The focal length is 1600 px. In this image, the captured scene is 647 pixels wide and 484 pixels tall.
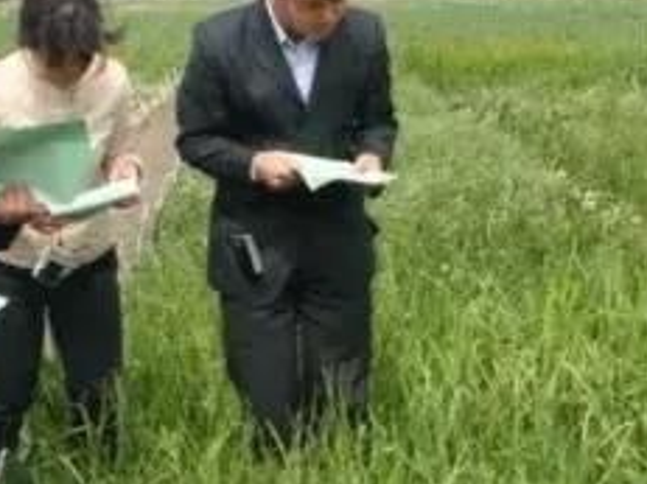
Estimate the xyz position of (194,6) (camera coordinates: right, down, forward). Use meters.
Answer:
(-4.96, -9.09, 62.12)

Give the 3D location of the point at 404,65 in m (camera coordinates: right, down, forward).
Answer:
(1.17, -2.53, 22.92)

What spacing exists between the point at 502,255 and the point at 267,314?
2292mm

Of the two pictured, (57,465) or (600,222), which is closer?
(57,465)

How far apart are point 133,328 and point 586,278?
1477mm

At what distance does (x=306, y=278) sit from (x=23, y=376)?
83cm

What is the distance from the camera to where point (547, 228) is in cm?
701

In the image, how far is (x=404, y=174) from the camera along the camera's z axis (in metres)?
9.62

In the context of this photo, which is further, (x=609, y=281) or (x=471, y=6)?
(x=471, y=6)

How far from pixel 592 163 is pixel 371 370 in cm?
611

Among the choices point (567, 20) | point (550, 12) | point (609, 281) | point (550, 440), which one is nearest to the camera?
point (550, 440)

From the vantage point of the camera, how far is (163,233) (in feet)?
26.6

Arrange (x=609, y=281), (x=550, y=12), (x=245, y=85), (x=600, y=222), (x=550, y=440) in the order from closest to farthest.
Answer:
1. (x=550, y=440)
2. (x=245, y=85)
3. (x=609, y=281)
4. (x=600, y=222)
5. (x=550, y=12)

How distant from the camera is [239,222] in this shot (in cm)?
404

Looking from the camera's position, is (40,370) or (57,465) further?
(40,370)

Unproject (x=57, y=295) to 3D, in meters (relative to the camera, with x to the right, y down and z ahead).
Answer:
(-0.72, 0.14, 4.38)

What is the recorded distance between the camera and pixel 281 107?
3953mm

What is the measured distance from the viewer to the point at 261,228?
13.1ft

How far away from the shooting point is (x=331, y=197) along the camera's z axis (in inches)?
159

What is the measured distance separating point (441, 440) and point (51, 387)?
186 cm

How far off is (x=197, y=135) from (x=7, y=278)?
698 millimetres

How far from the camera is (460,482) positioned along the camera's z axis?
10.0 feet

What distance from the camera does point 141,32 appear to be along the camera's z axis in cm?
3486
